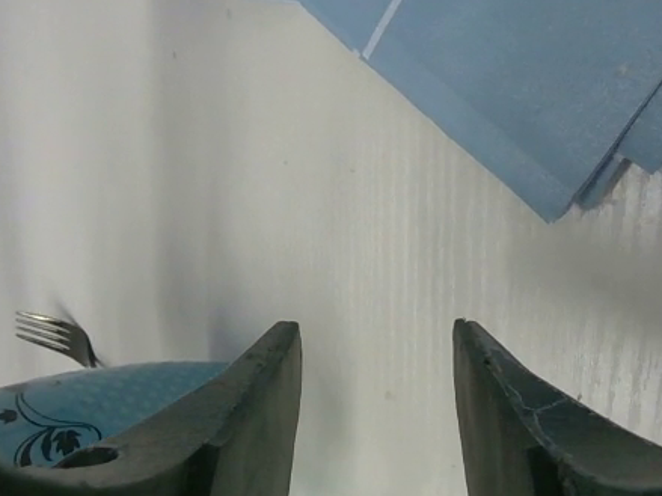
* **point (134, 30) distance from viewpoint:** 30.8 cm
* **extra camera distance point (208, 297) compared to point (422, 47):** 11.8 cm
* **camera-to-point (570, 50) distance:** 14.9 cm
